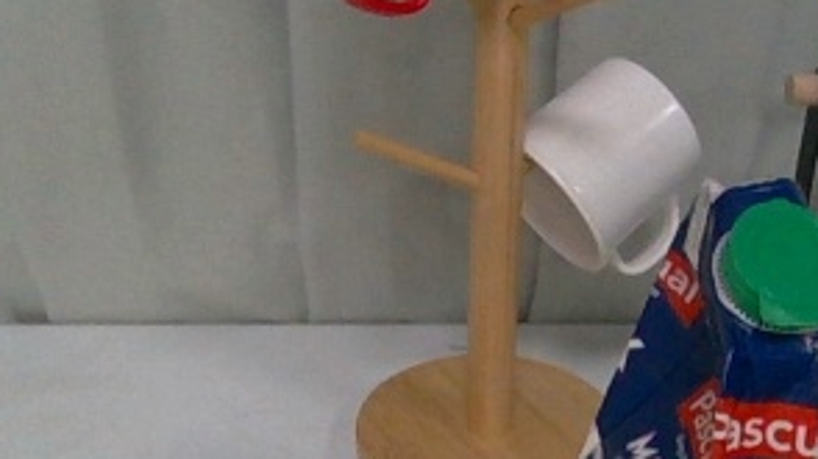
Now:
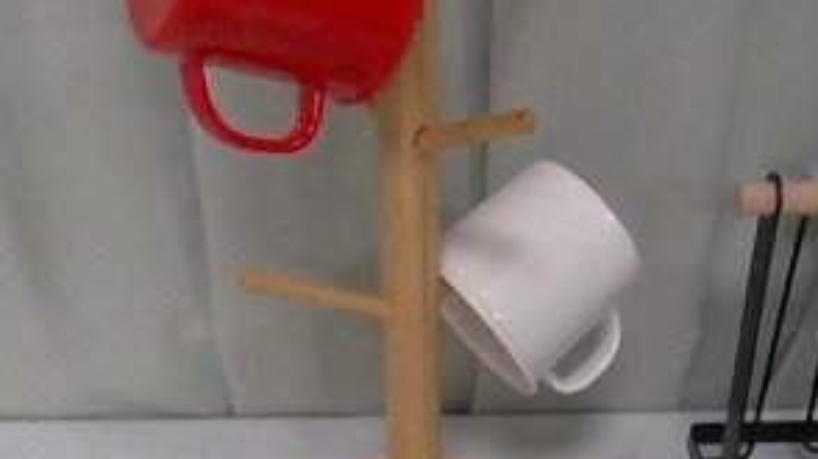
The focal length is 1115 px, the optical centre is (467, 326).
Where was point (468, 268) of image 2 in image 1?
[550, 146]
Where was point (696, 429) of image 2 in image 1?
hidden
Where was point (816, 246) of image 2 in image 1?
out of view
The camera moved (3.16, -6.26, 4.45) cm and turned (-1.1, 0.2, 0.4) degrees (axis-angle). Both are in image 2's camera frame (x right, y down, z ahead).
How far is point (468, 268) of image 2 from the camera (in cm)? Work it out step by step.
Match in image 1: (550, 146)
Lens distortion: small
Corrected for the turn = (550, 146) rotated by (1.1, -0.2, -0.4) degrees = (545, 123)
Shift in y = 123 − 268 = -145 px
Pixels from centre = 123 − 326 = -203 px
Depth = (focal length × move down − pixels from centre × move ahead) / shift = (1115 × (-6.26) − (-203) × 4.45) / (-145) = (-6979.9 − (-903.35)) / (-145) = -6076.55 / (-145) = 41.9 cm
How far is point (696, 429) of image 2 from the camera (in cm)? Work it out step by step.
Match in image 1: hidden, so can't triangulate
Estimated depth ≈ 57.2 cm
